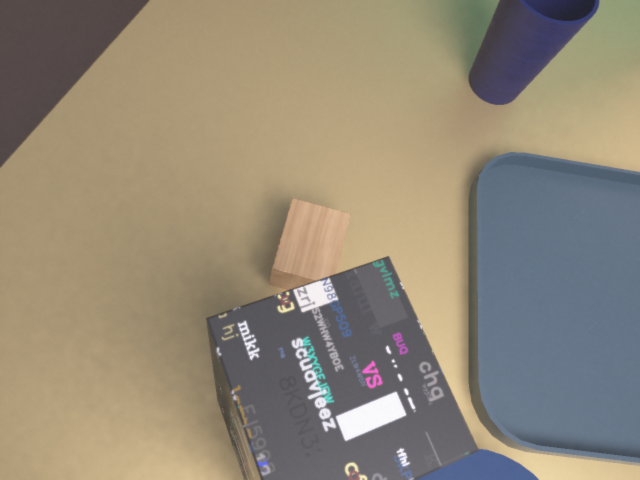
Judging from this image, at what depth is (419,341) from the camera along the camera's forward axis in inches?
8.04

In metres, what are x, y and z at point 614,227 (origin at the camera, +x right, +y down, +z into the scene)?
(0.232, -0.010, 0.465)

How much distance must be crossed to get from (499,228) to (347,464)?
12.00 inches

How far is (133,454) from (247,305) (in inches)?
8.21

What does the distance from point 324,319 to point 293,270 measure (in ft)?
0.587

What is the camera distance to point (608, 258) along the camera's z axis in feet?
1.486

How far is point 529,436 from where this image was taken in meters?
0.391

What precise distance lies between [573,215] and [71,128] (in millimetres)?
389

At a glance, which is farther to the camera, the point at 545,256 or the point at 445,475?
the point at 545,256

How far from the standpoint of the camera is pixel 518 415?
1.297 feet

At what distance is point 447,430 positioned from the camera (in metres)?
0.194

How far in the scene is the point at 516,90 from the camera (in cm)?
48.0

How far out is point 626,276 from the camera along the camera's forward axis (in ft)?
1.473

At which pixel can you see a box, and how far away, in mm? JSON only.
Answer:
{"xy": [335, 383], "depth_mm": 194}

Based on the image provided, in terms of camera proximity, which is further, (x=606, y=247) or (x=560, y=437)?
(x=606, y=247)

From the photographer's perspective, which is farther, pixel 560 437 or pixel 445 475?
pixel 560 437

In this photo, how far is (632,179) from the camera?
477mm

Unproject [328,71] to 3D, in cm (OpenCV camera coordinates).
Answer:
(0.7, -14.0, 48.9)
